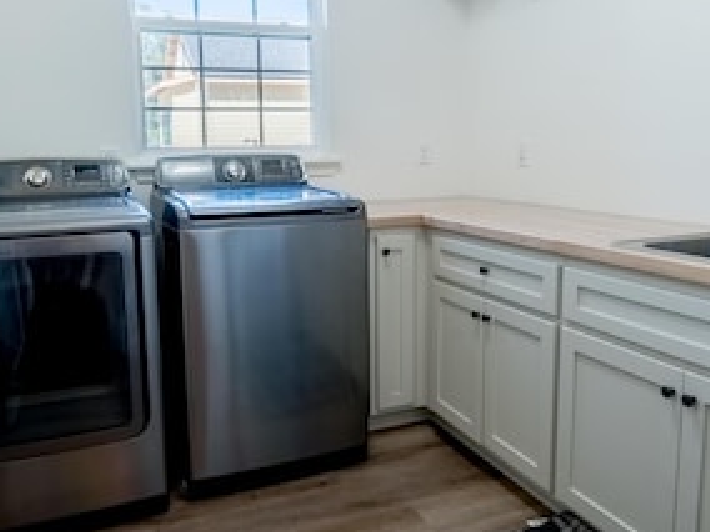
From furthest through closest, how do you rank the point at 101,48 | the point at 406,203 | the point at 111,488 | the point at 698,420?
the point at 406,203 → the point at 101,48 → the point at 111,488 → the point at 698,420

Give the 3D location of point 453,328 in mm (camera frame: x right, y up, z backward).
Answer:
(358, -226, -2385)

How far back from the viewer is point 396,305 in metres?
2.48

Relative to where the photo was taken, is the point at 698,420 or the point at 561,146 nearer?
the point at 698,420

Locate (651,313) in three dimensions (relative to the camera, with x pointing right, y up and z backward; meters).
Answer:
(0.72, -0.11, -1.59)

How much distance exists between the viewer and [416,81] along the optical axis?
2.95 metres

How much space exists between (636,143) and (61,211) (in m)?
1.93

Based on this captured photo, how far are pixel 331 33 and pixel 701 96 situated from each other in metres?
1.48

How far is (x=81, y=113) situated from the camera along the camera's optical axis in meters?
2.38

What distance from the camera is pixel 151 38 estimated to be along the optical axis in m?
2.53

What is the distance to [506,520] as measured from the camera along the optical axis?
2029 mm

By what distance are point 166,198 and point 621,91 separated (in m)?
1.65

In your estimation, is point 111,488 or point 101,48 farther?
point 101,48

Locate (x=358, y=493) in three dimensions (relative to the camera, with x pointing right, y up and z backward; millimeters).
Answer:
(4, -764, -2173)

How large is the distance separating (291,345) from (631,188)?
1314mm

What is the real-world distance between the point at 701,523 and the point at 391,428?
131 cm

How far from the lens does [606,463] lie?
178 centimetres

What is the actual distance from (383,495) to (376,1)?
81.4 inches

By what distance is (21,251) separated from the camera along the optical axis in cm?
171

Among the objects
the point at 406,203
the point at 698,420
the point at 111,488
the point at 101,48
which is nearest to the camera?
the point at 698,420

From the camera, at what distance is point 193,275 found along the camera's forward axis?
77.6 inches

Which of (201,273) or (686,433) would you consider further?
(201,273)

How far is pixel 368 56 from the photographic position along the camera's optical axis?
283cm
